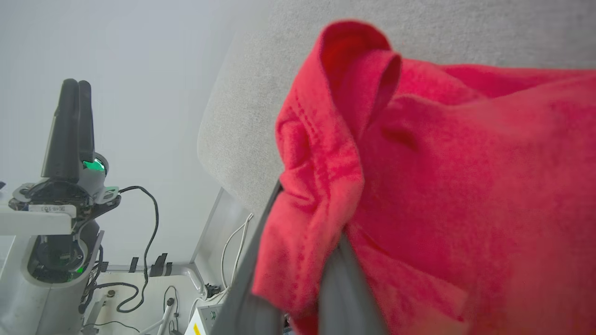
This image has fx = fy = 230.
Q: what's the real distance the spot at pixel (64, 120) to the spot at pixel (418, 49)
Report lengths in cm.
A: Roughly 29.9 cm in a straight line.
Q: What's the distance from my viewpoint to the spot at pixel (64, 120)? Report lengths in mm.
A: I'd say 185 mm.
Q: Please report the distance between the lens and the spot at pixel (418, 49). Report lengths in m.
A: Depth: 0.179 m.
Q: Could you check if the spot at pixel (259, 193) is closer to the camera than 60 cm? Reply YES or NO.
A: YES
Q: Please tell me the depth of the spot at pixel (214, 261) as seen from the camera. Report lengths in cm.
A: 100.6 cm or so.
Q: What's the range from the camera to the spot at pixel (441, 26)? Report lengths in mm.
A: I'd say 170 mm.
